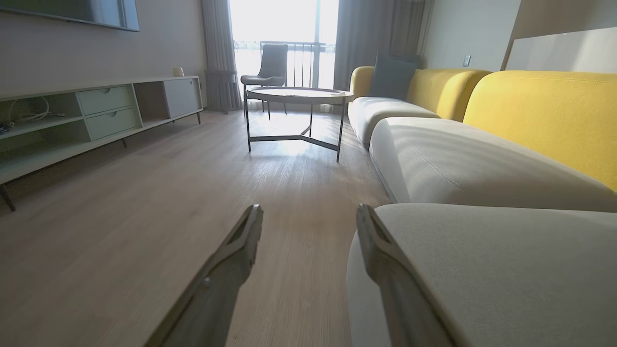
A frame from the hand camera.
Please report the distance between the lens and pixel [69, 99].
Approx. 116.1cm
